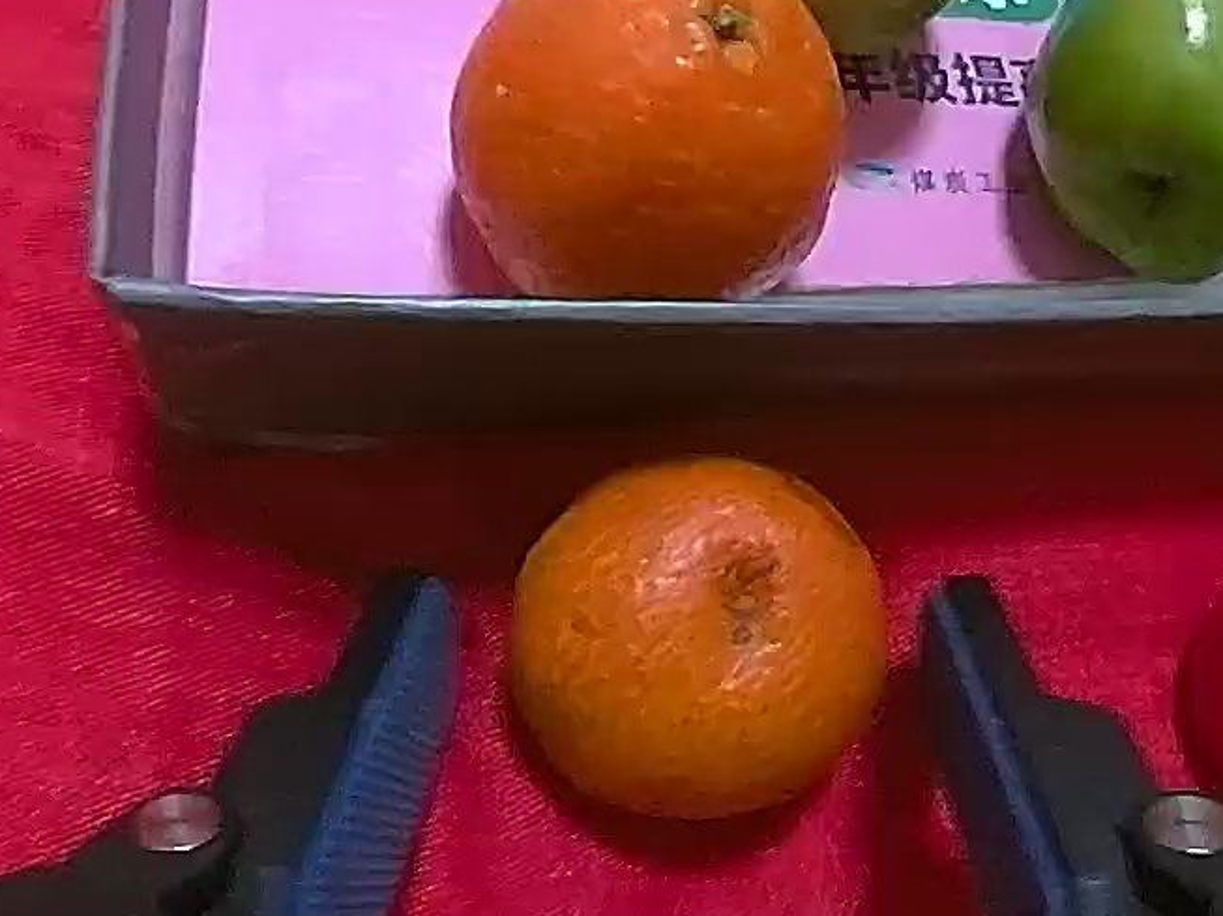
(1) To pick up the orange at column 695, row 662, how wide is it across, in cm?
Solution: 3.7 centimeters or so.
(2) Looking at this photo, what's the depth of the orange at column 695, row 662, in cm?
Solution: Approximately 10.1 centimeters.
